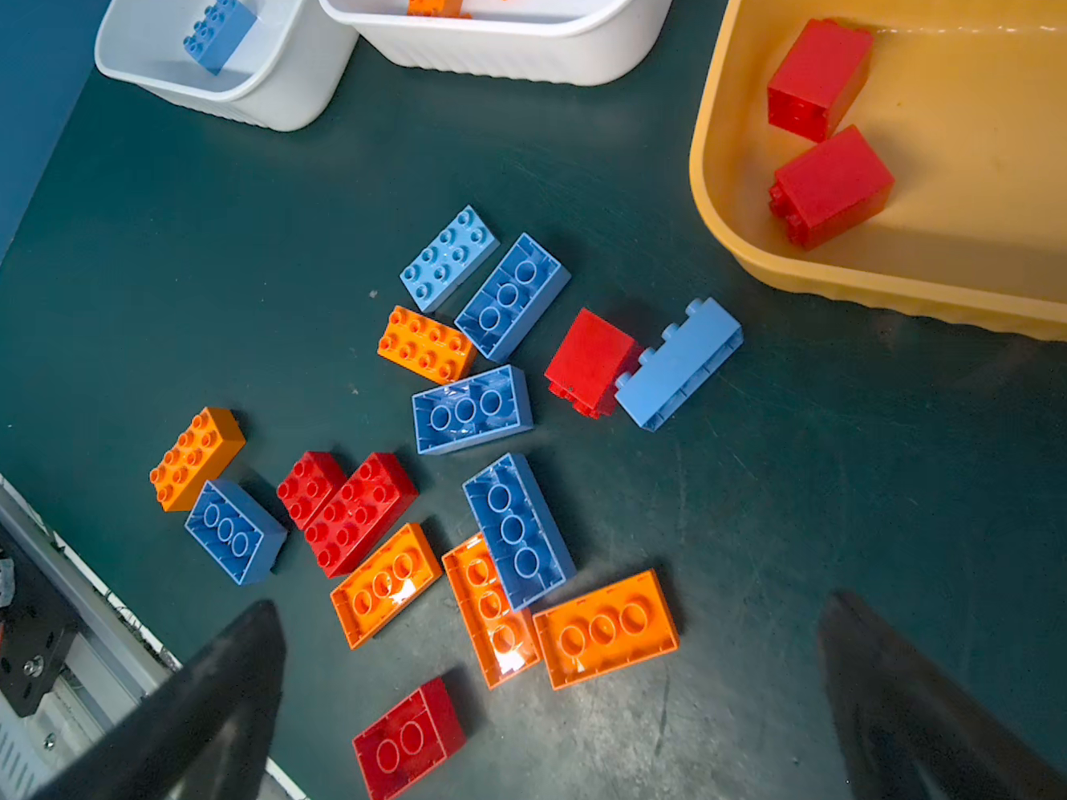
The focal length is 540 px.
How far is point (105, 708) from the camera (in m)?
0.376
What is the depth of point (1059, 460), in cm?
22.0
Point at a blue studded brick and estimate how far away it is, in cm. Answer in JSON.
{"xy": [218, 30], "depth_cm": 48.0}
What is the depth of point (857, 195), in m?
0.245
